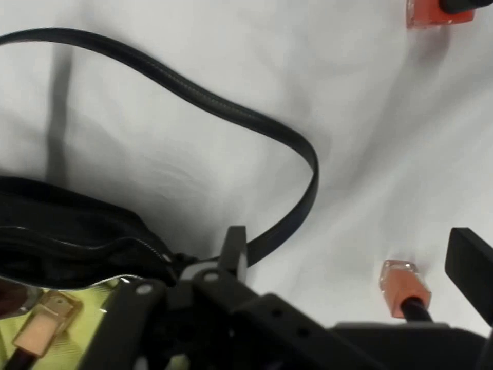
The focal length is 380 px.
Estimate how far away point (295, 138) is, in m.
0.288
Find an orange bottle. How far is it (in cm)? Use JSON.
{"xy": [405, 289], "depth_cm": 29.3}
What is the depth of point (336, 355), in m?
0.075
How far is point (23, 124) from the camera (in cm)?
28.9
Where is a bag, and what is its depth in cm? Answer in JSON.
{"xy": [65, 216], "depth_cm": 23.5}
